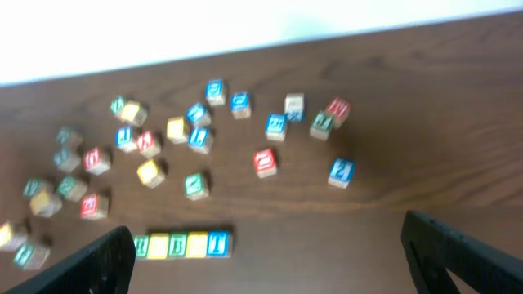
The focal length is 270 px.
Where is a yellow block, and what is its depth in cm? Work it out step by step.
Pixel: (197, 240)
Edge pixels: (195, 257), (197, 232)
Size in pixels = √((197 - 195)² + (257 - 232)²) = 25 px
Physical size ≈ 3.5 cm
Distance from the camera = focal length × physical size / size in pixels = 270 × 3.5 / 25 = 37.8 cm
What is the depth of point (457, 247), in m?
0.07
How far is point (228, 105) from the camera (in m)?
0.51
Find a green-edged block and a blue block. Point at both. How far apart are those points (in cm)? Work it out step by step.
Green-edged block: at (140, 239), depth ≈ 40.1 cm
Blue block: at (218, 236), depth ≈ 38.3 cm
Offset in the image plane ≈ 12.2 cm
Depth offset = 40.1 - 38.3 = 1.8 cm
Distance = √(offset in the image plane² + depth offset²) = √(12.2² + 1.8²) = 12.3 cm
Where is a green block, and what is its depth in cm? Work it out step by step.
Pixel: (178, 237)
Edge pixels: (176, 257), (179, 233)
Size in pixels = √((179 - 176)² + (257 - 233)²) = 24 px
Physical size ≈ 3.4 cm
Distance from the camera = focal length × physical size / size in pixels = 270 × 3.4 / 24 = 38.2 cm
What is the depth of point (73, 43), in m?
0.55
